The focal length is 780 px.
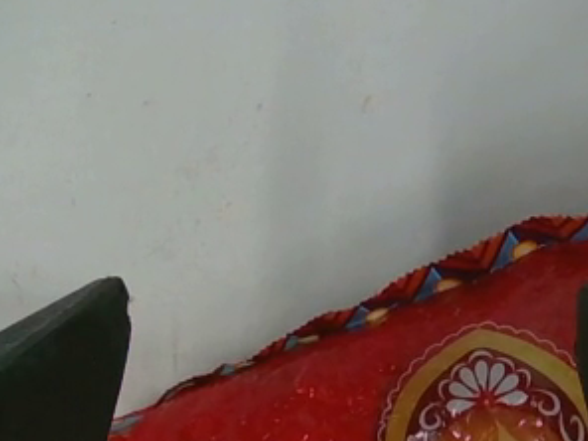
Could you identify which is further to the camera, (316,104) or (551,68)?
(316,104)

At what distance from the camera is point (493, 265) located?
0.799ft

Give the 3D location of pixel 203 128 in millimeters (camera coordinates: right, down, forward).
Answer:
(-38, -39, 334)

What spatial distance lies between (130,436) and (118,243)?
0.093 meters

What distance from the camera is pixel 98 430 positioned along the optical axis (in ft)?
0.445

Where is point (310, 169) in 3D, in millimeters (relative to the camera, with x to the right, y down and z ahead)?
(7, -20, 305)

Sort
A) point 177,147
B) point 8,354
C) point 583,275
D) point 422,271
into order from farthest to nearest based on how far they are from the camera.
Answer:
point 177,147, point 422,271, point 583,275, point 8,354

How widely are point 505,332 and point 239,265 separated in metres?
0.125

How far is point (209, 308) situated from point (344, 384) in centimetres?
9.2

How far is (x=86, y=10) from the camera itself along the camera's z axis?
37.9cm

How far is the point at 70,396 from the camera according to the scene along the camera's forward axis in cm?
12.3

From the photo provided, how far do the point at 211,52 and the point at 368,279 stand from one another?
12.4 centimetres

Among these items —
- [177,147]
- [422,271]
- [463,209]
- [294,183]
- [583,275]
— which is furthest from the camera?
[177,147]

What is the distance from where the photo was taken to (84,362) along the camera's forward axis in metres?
0.129

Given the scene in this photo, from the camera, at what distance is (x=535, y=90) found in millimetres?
265

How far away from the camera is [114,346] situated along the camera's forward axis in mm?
144

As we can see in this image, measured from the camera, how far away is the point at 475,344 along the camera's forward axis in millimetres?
225

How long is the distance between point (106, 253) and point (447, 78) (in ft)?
0.553

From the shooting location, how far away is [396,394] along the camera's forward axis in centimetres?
23.2

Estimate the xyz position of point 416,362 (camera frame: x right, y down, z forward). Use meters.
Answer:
(0.037, 0.043, 0.233)

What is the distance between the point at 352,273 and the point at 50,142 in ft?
0.567

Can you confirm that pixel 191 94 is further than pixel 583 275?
Yes

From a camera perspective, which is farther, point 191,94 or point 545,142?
point 191,94
